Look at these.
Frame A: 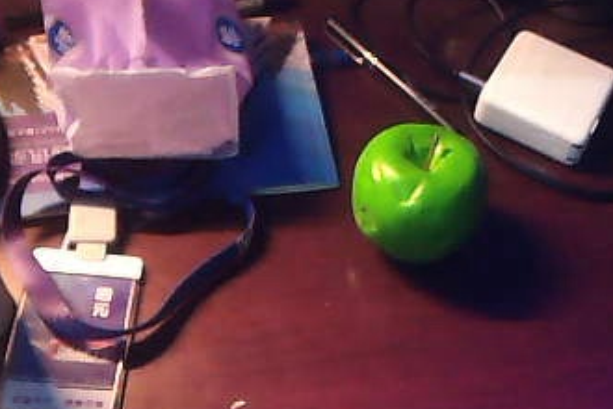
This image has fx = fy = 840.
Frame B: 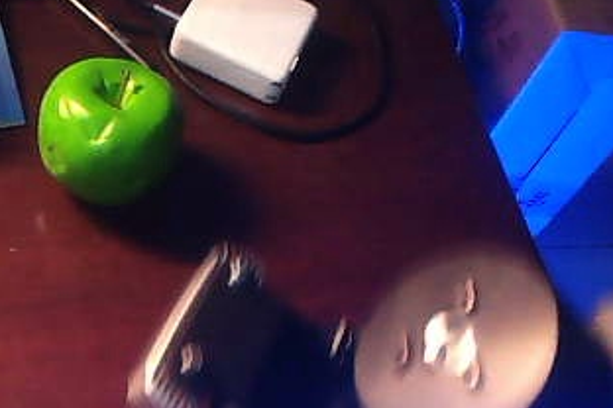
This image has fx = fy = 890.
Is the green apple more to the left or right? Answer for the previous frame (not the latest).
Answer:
right
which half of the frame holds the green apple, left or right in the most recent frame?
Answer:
left
